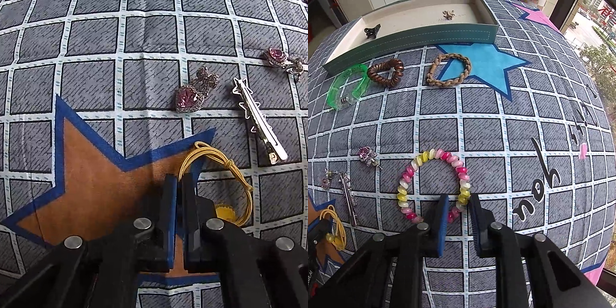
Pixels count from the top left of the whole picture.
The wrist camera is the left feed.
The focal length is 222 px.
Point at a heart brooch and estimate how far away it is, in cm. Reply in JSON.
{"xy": [190, 98], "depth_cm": 13.5}
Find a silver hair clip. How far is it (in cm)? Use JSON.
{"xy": [260, 124], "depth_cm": 13.6}
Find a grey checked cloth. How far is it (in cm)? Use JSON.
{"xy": [33, 56], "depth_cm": 13.4}
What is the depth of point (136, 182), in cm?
12.7
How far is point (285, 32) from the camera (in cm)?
16.4
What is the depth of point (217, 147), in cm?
13.7
